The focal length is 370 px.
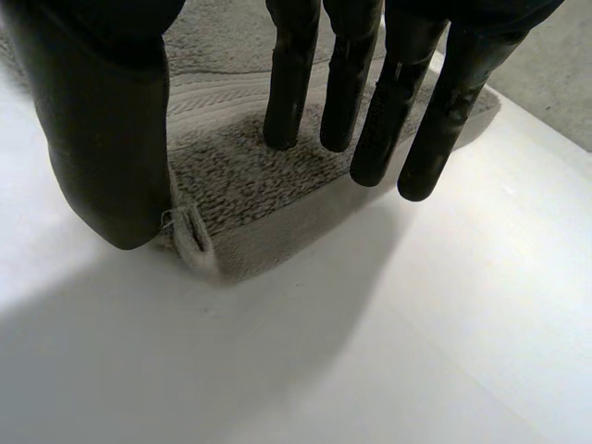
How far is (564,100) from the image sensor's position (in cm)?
51.5

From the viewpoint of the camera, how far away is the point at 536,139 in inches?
16.70

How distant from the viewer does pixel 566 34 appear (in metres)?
0.485

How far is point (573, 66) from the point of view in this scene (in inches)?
19.47

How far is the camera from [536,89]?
526 mm

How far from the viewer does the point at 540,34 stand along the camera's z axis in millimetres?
498

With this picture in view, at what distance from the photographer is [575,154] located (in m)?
0.470

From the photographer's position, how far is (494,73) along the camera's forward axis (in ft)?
1.788
